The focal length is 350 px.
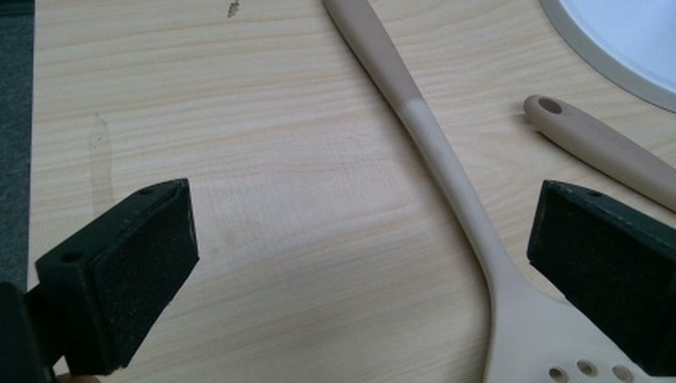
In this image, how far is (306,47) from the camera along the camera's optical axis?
0.212 meters

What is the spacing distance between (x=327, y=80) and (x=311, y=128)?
35mm

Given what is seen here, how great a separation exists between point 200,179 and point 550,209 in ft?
0.490

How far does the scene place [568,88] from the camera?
0.221 metres

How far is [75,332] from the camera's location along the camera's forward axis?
6.0cm

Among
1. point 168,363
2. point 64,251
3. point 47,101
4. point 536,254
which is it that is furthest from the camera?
point 47,101

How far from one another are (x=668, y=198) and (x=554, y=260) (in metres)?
0.158

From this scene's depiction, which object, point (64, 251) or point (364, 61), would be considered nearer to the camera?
point (64, 251)

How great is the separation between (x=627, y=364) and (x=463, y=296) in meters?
0.069

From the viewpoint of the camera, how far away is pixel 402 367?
148mm

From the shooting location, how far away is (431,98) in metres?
0.207

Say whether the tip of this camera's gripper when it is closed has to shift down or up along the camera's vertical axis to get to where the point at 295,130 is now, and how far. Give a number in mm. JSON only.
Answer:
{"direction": "up", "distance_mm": 41}

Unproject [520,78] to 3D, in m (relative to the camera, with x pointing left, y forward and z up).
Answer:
(-0.117, 0.220, 0.072)

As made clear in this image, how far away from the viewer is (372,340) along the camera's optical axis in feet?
0.496

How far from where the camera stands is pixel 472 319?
0.159 metres

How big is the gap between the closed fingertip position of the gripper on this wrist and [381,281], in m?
0.060

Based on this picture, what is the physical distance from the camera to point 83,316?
5.9 centimetres

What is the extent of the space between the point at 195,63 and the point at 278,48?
0.049 metres

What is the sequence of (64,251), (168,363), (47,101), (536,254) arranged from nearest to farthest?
1. (64,251)
2. (536,254)
3. (168,363)
4. (47,101)

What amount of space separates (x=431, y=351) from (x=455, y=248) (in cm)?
5.0

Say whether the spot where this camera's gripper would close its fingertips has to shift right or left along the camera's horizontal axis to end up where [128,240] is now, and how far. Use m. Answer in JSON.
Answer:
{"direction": "left", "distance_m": 0.050}

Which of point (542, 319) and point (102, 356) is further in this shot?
point (542, 319)

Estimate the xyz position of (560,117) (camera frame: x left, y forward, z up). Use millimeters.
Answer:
(-124, 191, 41)

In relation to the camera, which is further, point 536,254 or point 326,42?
point 326,42

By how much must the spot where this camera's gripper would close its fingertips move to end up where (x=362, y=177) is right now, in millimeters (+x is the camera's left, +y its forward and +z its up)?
(-3, 68, 15)

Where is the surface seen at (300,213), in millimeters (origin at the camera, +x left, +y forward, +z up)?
(18, 170, -10)

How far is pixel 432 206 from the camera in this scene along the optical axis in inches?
7.05
